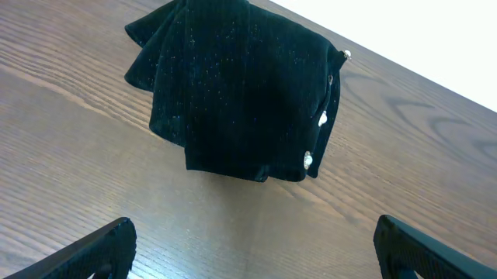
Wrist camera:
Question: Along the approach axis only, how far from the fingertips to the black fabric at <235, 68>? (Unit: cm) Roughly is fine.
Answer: 30

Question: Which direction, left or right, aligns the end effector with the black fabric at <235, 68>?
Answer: left

